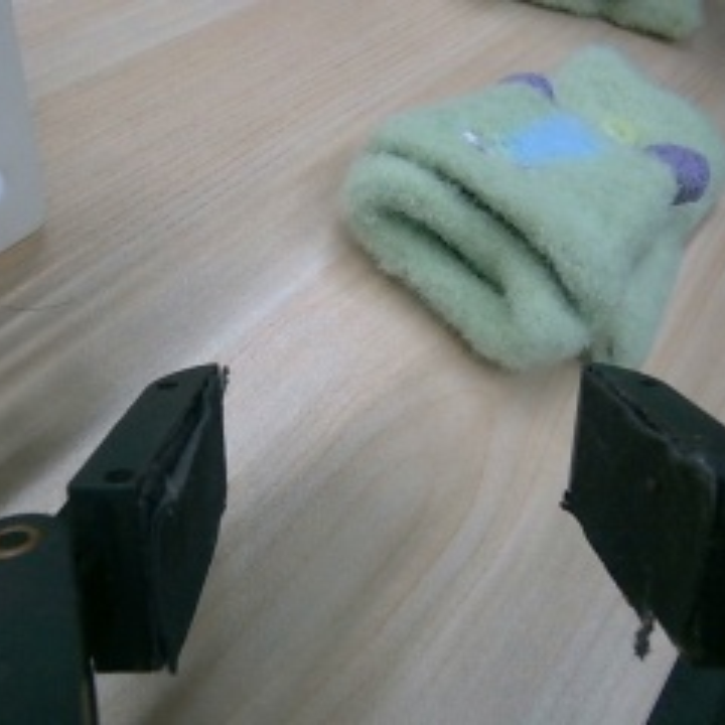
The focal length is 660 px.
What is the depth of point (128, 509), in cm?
6.5
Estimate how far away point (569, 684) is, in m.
0.124
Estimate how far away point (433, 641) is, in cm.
12.1
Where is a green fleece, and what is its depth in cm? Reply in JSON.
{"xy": [536, 188], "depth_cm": 14.3}
